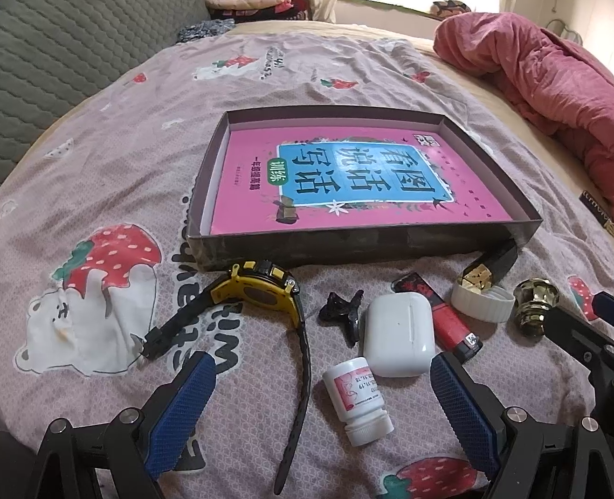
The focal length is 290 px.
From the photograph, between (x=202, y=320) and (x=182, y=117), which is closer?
(x=202, y=320)

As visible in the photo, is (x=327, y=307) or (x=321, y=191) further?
(x=321, y=191)

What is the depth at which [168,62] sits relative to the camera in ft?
1.91

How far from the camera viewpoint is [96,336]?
15.8cm

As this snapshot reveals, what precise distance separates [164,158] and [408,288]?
0.935 ft

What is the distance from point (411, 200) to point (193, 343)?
218 millimetres

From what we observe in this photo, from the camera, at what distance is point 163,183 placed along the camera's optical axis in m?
0.27

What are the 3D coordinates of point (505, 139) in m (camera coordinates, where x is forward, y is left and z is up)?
(0.375, -0.326, 0.195)

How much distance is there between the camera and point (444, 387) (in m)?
0.09

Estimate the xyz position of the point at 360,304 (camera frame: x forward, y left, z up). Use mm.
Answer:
(192, -37, -37)

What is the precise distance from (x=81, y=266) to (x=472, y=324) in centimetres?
32.1

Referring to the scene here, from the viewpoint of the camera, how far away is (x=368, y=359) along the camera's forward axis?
157 millimetres

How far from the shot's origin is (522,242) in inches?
8.73

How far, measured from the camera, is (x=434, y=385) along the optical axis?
0.333 ft

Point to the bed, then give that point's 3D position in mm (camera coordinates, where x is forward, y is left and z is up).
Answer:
(112,151), at (308, 263, 138)

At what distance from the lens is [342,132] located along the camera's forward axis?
34.2 cm

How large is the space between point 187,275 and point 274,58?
0.61 m
